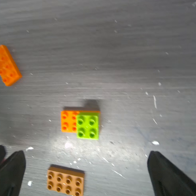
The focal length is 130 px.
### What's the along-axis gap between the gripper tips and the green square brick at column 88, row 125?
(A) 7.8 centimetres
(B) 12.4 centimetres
A

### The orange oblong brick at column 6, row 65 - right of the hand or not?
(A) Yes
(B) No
B

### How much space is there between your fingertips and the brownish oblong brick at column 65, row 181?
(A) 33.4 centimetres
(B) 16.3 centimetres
B

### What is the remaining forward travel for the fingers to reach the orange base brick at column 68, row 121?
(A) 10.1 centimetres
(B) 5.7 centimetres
A

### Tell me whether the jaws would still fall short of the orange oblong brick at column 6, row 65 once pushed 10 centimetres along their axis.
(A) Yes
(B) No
A

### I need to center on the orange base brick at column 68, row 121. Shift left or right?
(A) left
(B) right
A

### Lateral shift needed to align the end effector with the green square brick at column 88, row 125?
Left 0.5 centimetres

